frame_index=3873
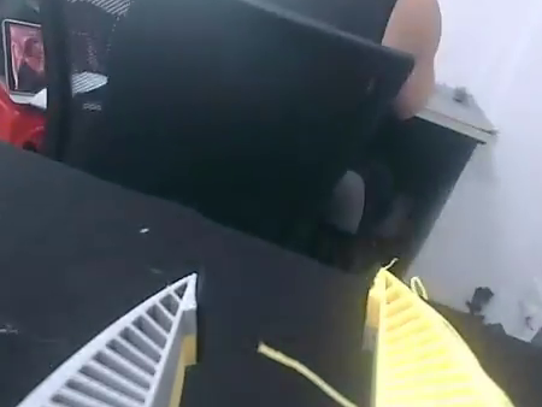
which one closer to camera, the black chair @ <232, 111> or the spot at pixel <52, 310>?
The spot at pixel <52, 310>
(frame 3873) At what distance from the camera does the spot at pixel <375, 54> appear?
25.8 inches
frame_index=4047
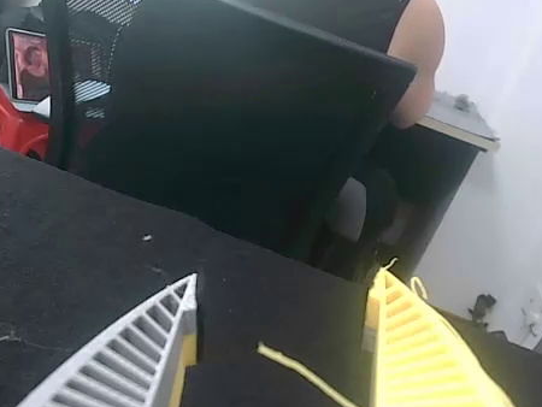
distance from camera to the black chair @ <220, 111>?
26.0 inches
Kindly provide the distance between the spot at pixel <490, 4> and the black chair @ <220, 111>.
45.2 inches
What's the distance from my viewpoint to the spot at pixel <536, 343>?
53.4 inches
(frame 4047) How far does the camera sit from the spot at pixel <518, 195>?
59.5 inches
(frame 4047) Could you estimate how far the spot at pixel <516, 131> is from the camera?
59.4 inches
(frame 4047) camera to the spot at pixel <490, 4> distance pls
59.0 inches
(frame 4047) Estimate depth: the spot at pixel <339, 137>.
26.9 inches
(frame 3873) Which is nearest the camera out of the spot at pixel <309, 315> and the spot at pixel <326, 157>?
The spot at pixel <309, 315>
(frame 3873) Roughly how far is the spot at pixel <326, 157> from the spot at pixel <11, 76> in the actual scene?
35.2 inches
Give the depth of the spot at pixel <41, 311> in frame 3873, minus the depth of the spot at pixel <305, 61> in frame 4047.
-9.9 inches
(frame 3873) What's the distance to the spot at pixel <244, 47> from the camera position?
25.5 inches
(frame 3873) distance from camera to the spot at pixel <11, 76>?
50.0 inches
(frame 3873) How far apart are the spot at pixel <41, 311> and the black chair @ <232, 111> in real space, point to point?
15.7 inches
